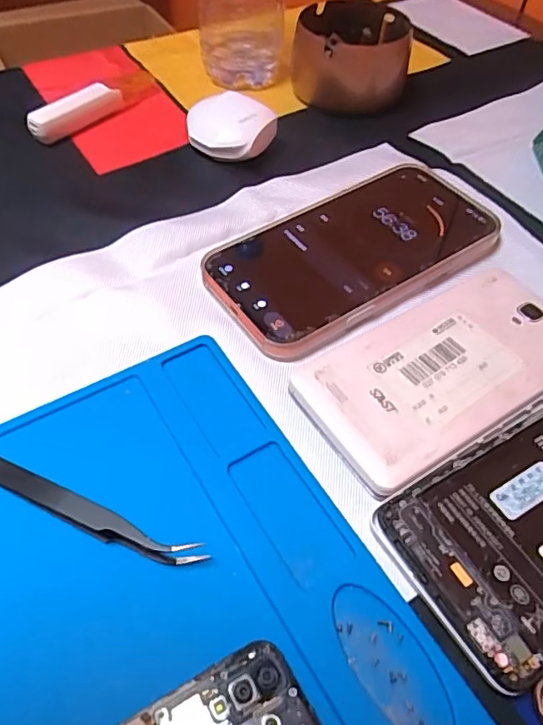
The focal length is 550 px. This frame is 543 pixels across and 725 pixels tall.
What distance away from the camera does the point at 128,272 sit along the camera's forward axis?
304 mm

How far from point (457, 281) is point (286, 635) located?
0.20m

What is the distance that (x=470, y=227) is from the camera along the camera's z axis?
317mm

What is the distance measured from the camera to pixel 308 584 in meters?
0.21

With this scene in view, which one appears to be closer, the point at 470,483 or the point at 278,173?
the point at 470,483

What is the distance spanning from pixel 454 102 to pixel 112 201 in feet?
0.89

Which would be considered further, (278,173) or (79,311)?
(278,173)

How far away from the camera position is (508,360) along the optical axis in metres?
0.26

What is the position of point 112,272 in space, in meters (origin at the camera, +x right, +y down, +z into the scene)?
(-0.088, -0.050, 0.302)

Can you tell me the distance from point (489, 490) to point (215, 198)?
235mm

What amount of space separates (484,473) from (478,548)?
0.104 ft

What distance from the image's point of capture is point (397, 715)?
183mm

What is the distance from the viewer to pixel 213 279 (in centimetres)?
29.2

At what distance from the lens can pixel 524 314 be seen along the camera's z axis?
0.927ft

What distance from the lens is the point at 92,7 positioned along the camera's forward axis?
1.01 m

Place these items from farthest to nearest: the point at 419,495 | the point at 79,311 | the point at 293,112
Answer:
1. the point at 293,112
2. the point at 79,311
3. the point at 419,495

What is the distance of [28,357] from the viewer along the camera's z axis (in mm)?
291

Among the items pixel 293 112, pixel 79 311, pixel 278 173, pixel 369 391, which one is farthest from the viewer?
pixel 293 112

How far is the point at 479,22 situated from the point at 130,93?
351 mm

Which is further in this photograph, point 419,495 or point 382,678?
point 419,495

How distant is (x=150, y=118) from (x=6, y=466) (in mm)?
290

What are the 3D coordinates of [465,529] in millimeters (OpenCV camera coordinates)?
(75, 65, 214)

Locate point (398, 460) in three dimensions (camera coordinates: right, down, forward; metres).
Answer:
(0.052, 0.040, 0.228)
